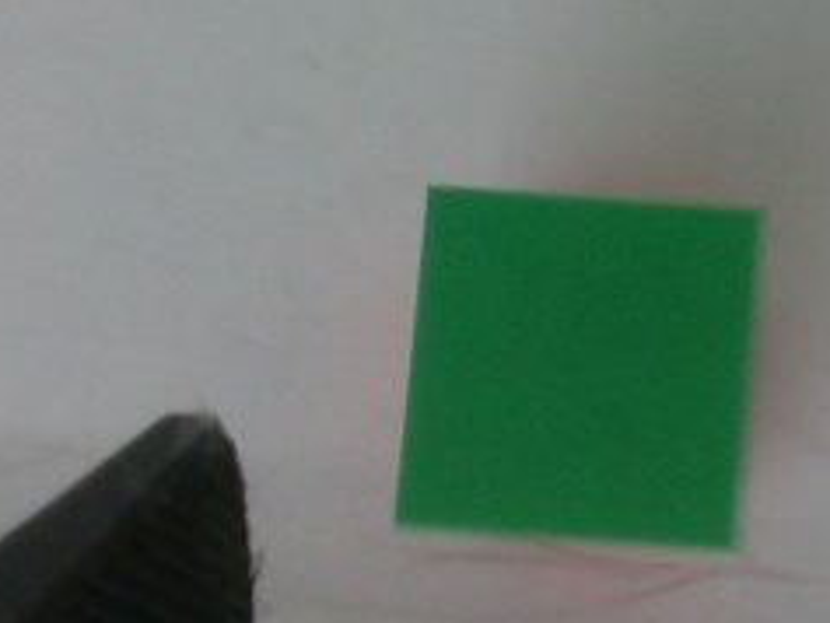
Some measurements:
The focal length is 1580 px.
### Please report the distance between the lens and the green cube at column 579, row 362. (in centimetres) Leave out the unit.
24

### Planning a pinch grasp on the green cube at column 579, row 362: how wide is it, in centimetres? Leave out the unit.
5

